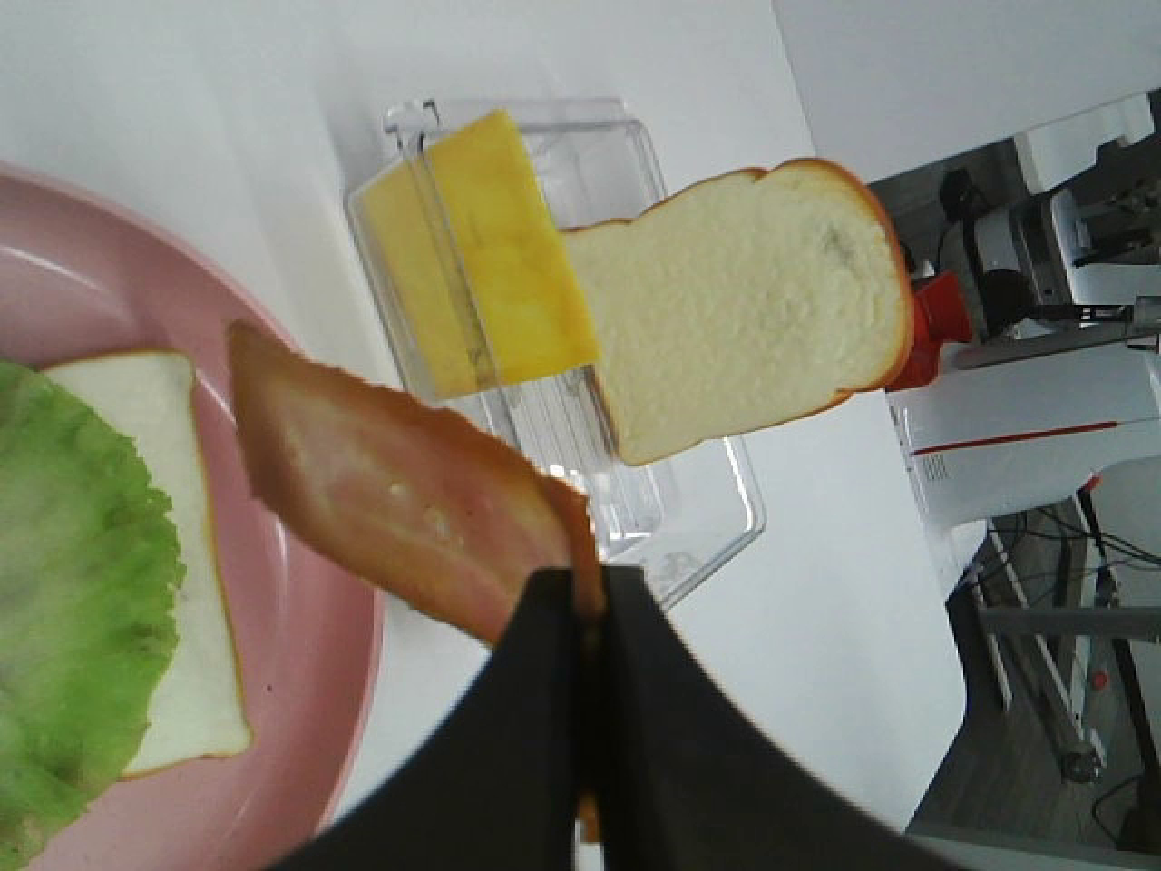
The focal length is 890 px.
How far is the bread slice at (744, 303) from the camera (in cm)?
35.6
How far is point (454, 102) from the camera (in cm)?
31.0
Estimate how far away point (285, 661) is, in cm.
25.6
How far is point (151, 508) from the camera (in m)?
0.219
